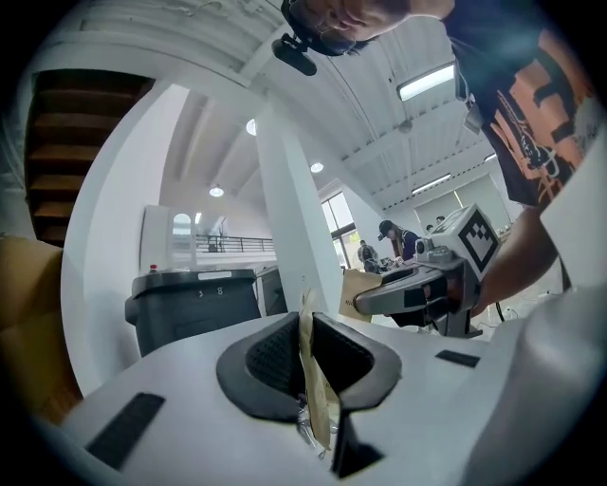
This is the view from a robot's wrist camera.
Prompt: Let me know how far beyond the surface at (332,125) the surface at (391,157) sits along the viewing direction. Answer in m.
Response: 0.75

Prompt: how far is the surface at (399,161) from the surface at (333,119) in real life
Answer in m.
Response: 1.92

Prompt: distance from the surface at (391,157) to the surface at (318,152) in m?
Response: 1.72

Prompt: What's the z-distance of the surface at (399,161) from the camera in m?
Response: 2.46

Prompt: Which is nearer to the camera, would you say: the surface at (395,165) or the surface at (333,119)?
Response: surface at (333,119)

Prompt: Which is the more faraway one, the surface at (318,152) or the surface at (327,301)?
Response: surface at (318,152)

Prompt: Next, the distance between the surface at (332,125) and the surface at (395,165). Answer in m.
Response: 1.88

